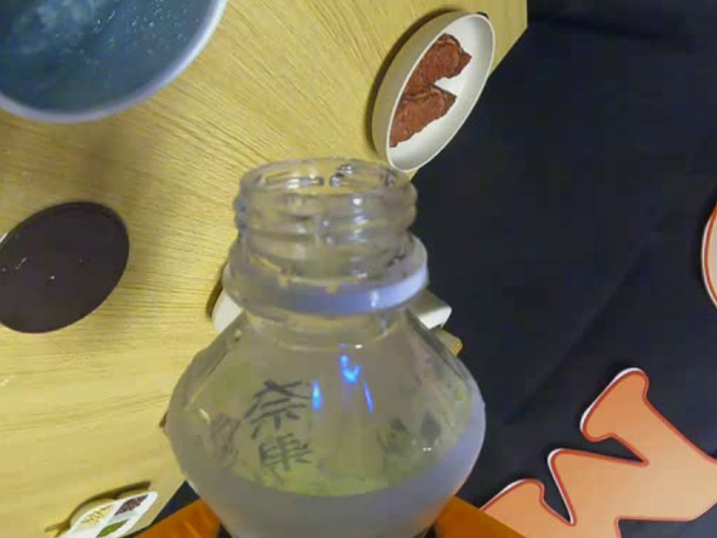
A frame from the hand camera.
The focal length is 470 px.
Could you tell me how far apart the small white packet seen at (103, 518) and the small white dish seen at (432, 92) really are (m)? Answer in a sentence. The 3D distance between the small white packet seen at (103, 518) and the small white dish seen at (432, 92) comes to 0.773 meters.
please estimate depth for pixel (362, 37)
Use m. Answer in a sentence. From the viewpoint of this photo, pixel (362, 37) is 0.328 meters away.
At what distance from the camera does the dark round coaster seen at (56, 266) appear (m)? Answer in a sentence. The dark round coaster seen at (56, 266) is at a depth of 0.243 meters.
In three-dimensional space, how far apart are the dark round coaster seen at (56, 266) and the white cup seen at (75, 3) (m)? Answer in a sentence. From the dark round coaster seen at (56, 266) to the white cup seen at (75, 3) it is 0.181 meters.
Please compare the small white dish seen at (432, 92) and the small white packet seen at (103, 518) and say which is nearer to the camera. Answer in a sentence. For the small white dish seen at (432, 92) versus the small white packet seen at (103, 518), closer to the camera is the small white dish.
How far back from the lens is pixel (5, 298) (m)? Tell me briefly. The range from the camera to pixel (5, 298) is 0.219 meters.
